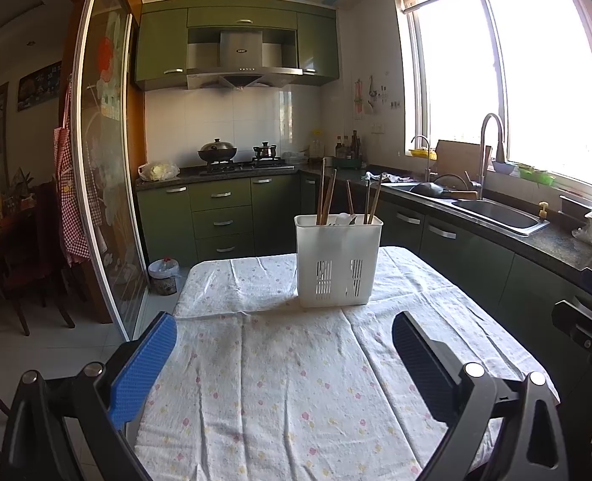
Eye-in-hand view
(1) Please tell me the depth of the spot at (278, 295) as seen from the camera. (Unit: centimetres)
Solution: 50.5cm
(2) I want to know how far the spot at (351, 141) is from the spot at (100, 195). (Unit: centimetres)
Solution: 191.3cm
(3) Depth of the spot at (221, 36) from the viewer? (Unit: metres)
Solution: 1.636m
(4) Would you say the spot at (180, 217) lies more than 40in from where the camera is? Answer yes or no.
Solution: yes
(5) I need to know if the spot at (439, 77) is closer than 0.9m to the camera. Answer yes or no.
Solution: no
